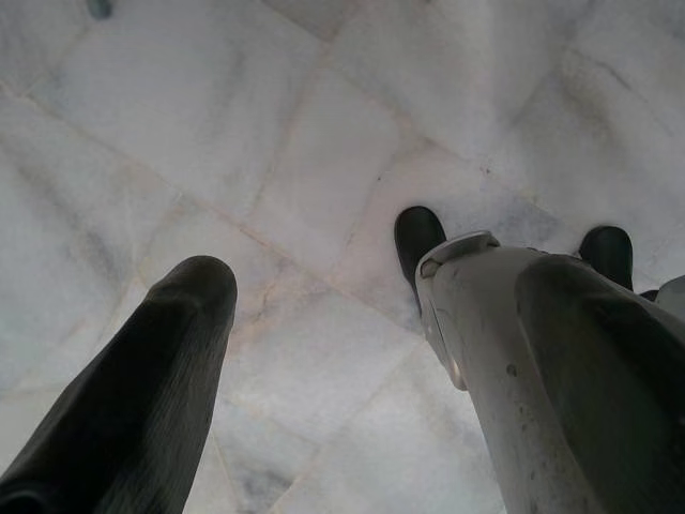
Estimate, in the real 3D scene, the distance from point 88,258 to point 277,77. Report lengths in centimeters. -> 37.3cm
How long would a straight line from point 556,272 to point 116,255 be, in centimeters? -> 64.8cm
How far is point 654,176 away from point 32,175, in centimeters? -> 85.8cm
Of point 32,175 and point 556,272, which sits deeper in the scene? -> point 32,175
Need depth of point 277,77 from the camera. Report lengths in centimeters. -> 58.2cm
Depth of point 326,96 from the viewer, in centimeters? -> 58.2cm
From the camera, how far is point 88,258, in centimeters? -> 62.4cm
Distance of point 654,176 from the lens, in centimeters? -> 57.6cm
